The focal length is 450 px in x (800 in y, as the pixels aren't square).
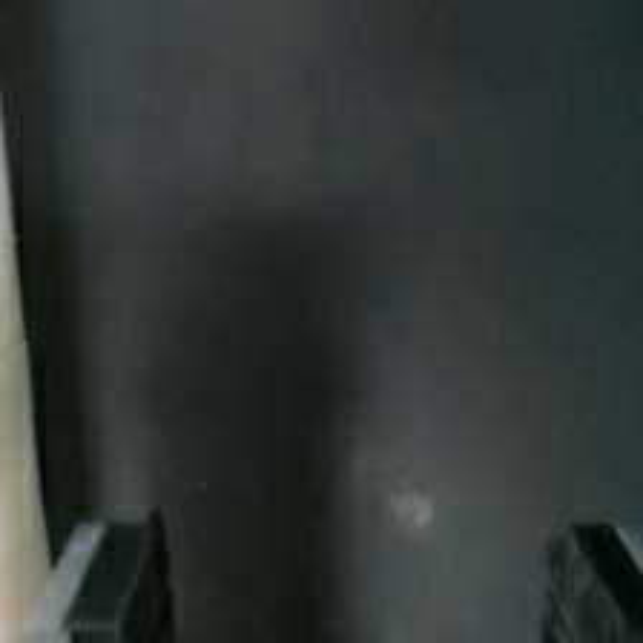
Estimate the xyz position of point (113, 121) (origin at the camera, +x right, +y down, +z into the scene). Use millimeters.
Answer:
(-62, -32, 132)

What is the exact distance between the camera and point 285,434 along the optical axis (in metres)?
0.152

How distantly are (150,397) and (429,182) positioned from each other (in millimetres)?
97

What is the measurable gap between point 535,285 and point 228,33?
10.3 centimetres

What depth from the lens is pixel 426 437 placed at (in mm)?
153

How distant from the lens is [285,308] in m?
0.144

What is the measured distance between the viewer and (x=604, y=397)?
0.152 metres

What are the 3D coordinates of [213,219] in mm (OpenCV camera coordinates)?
(-34, -17, 138)

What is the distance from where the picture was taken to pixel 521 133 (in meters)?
0.136

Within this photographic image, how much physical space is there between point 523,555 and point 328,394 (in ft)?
0.257

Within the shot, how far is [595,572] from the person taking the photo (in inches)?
2.90

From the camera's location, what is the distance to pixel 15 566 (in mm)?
141

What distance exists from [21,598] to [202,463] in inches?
2.36

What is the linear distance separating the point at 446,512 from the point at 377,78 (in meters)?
0.086

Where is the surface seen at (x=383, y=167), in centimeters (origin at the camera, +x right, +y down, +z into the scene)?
(1.7, -2.5, 13.6)

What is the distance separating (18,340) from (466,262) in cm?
13.9

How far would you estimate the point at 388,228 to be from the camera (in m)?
0.140

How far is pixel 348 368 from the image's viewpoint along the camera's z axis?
5.82 inches

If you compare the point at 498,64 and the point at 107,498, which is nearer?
the point at 498,64

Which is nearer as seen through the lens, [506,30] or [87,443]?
[506,30]

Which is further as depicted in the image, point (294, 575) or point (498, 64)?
point (294, 575)
